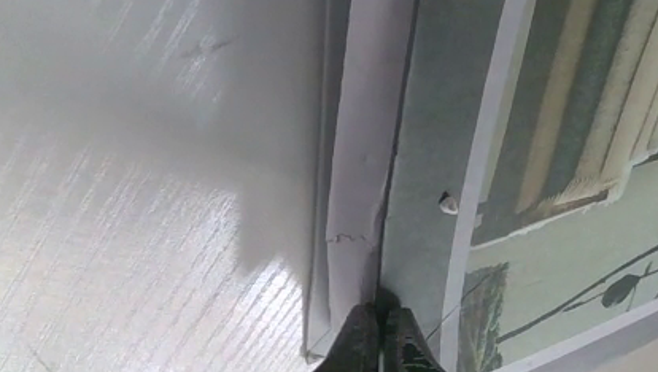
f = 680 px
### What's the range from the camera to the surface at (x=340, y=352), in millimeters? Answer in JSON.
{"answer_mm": 110}

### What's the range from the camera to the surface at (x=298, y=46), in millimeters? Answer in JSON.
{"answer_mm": 134}

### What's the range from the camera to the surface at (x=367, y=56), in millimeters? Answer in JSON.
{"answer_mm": 119}

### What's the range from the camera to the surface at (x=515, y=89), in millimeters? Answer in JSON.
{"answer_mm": 129}

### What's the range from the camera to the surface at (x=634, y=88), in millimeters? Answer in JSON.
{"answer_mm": 145}

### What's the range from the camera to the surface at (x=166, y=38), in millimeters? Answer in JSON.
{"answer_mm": 121}

